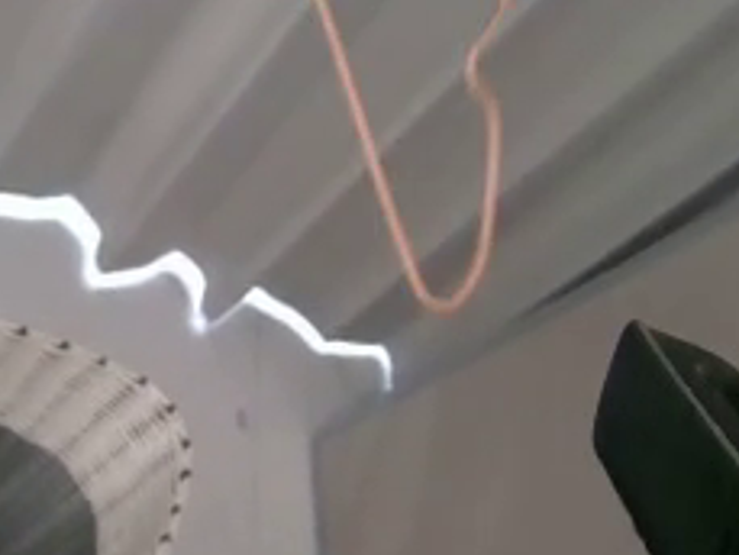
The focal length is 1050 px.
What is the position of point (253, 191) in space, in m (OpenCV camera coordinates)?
(-0.168, -0.121, 1.500)

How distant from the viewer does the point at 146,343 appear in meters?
1.552

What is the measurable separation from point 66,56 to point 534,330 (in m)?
0.719

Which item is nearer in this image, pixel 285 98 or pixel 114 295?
pixel 285 98

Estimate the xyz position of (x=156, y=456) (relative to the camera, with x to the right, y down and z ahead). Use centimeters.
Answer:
(-19.2, 16.2, 92.4)

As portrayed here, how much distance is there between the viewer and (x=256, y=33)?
1296 millimetres

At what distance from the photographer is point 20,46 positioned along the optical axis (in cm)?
130.5

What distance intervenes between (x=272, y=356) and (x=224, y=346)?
0.095m

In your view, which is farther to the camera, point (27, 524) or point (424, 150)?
point (424, 150)

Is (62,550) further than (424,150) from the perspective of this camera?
No

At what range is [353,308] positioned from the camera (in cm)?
173.1

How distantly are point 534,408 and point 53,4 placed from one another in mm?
796

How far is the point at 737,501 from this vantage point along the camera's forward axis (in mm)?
165

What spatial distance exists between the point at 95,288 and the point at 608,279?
2.353ft

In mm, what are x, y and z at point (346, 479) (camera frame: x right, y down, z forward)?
(-36, 305, 1589)

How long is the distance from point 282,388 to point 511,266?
0.397m

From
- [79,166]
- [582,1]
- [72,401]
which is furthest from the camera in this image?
[79,166]

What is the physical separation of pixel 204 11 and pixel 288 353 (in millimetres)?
641

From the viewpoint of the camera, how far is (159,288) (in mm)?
1630

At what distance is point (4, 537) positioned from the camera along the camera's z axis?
3.393ft

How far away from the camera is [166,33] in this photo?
1317mm

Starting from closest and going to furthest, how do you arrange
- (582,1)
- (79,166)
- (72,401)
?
(72,401), (582,1), (79,166)

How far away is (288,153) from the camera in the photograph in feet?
4.730
